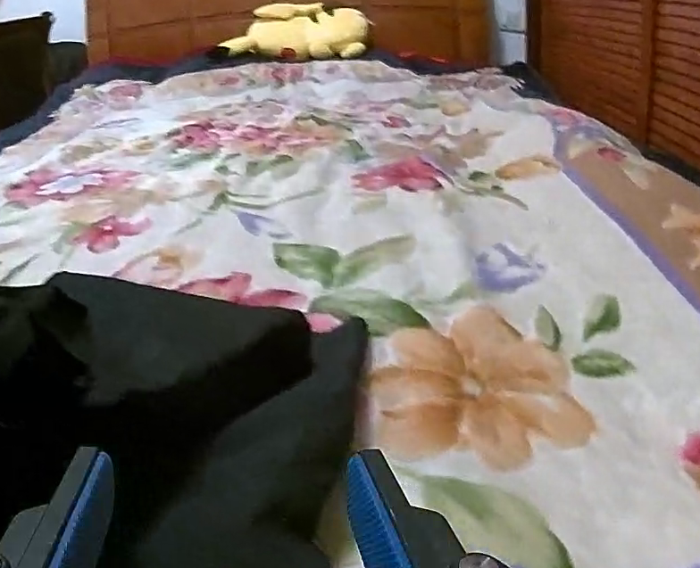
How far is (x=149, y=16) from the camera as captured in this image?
1.628 meters

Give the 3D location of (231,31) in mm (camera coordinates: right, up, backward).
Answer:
(-350, 819, -1669)

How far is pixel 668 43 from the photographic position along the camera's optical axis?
719 mm

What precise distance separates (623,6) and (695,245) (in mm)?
588

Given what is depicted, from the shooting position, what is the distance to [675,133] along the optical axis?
0.752 meters

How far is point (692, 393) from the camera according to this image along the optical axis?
289 millimetres

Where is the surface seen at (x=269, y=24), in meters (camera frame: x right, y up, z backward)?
(-0.221, 0.807, -1.614)

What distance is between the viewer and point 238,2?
1.648 metres

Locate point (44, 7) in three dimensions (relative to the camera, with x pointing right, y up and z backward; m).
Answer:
(-1.000, 0.986, -1.576)

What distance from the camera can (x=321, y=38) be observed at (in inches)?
62.61

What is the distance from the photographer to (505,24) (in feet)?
5.759

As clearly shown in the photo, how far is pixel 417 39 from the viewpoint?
5.693 ft

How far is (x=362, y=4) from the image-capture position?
169.2 centimetres

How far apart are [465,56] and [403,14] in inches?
9.70
